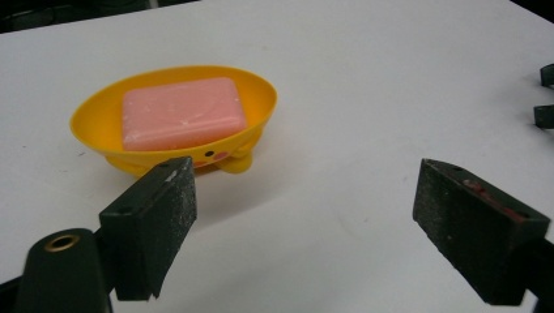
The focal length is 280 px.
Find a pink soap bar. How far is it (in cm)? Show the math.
Pixel: (186, 114)
Edges: (122, 123), (240, 107)
Size in pixels = sqrt((240 - 122)^2 + (123 - 107)^2) = 119 px
Physical size: about 7.2 cm
Distance = focal length * physical size / size in pixels = 280 * 7.2 / 119 = 16.9 cm
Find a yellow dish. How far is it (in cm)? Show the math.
Pixel: (94, 121)
Edges: (71, 125), (269, 117)
Size in pixels = sqrt((269 - 71)^2 + (125 - 117)^2) = 198 px
Physical size: about 11.9 cm
Distance = focal length * physical size / size in pixels = 280 * 11.9 / 198 = 16.8 cm
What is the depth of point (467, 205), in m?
0.07
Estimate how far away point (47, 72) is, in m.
0.27
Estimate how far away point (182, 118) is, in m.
0.18
